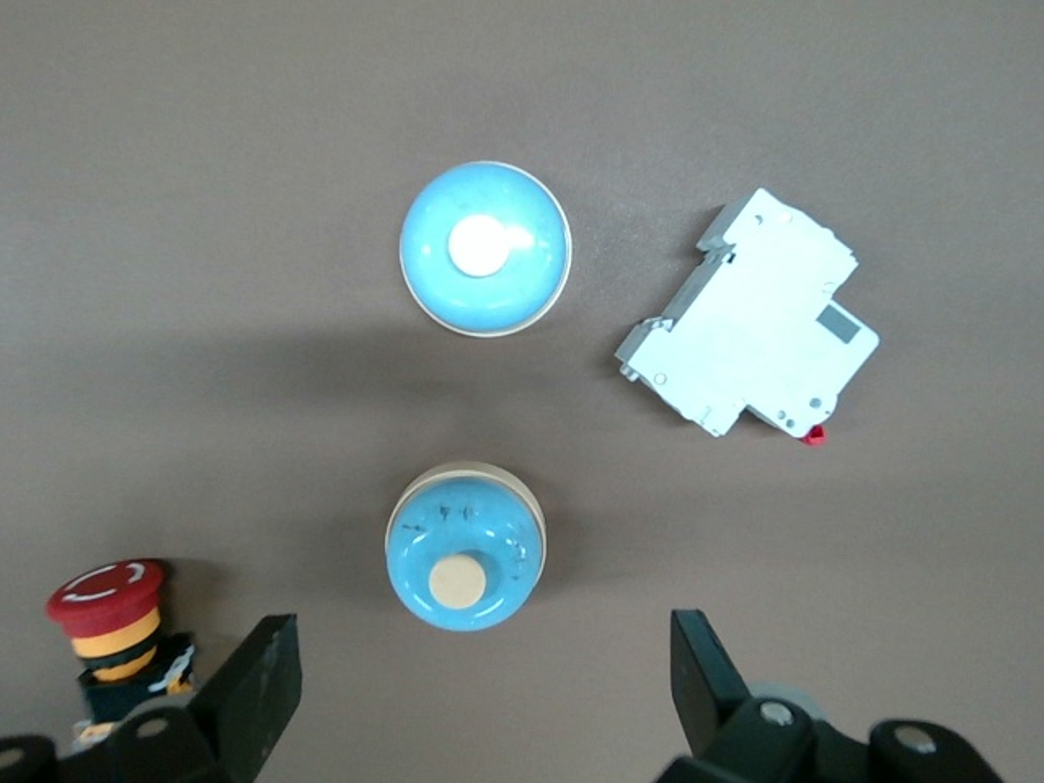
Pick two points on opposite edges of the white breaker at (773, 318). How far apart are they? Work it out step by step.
Physical size ~ 7.7 cm
Opposite edges: (698, 426), (833, 234)
Size in pixels = sqrt((833 - 698)**2 + (426 - 234)**2) = 235 px
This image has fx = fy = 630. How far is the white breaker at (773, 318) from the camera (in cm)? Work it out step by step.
Depth = focal length * physical size / size in pixels = 630 * 7.7 / 235 = 20.6 cm
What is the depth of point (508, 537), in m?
0.23
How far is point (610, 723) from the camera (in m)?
0.27
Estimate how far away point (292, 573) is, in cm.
26.2
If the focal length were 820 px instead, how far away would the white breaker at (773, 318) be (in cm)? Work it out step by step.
Depth = focal length * physical size / size in pixels = 820 * 7.7 / 235 = 26.9 cm
